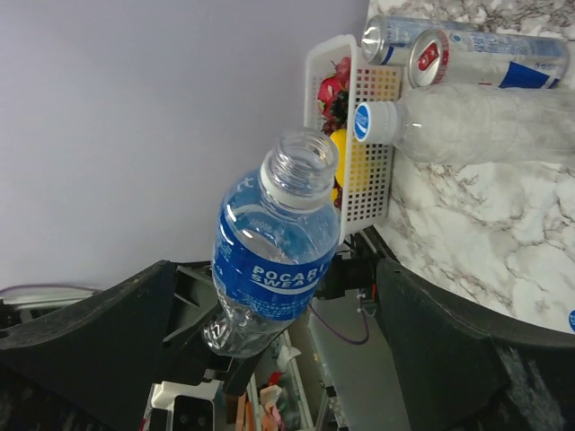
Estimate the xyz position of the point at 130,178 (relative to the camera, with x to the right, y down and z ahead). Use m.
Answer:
(-0.358, -0.088, 0.789)

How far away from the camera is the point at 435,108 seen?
0.834 ft

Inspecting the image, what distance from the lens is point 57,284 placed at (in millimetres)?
890

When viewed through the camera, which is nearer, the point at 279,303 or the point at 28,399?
the point at 28,399

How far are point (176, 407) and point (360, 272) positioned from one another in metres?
0.448

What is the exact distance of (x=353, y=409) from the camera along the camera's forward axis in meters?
0.868

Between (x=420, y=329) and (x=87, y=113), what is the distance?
785 millimetres

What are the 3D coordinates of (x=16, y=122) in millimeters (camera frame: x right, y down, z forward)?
(-533, -185, 679)

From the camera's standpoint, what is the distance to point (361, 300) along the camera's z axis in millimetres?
782

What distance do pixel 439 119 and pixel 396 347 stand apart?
0.626 ft

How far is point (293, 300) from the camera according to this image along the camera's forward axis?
0.185m

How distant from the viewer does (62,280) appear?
889 millimetres

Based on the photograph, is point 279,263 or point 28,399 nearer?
point 28,399

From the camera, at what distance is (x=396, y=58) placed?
1.310 feet

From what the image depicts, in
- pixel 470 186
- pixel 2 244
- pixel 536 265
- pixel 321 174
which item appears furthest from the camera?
pixel 2 244

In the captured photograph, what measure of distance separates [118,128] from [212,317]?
61.1 centimetres

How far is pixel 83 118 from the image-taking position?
2.310 ft

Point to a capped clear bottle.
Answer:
(476, 121)
